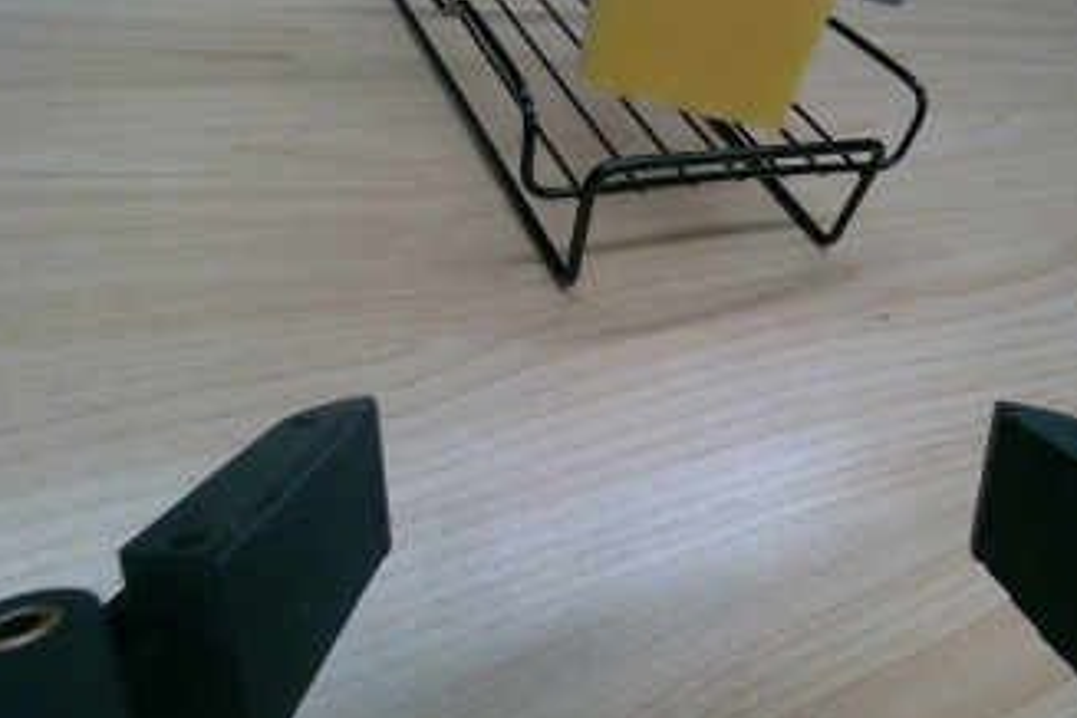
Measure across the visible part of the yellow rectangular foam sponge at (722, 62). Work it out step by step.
Real size ≈ 6.8 cm
Opposite edges: (584, 62), (805, 62)
Apparent size = 805 − 584 = 221 px
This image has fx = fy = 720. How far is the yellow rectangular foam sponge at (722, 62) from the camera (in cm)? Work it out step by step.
Depth = focal length × real size ÷ apparent size = 720 × 6.8 ÷ 221 = 22.2 cm
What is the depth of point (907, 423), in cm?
21.7
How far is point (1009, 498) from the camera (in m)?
0.090
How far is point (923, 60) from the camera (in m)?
0.408
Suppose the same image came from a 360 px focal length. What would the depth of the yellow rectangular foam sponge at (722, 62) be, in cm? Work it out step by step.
Depth = focal length × real size ÷ apparent size = 360 × 6.8 ÷ 221 = 11.1 cm
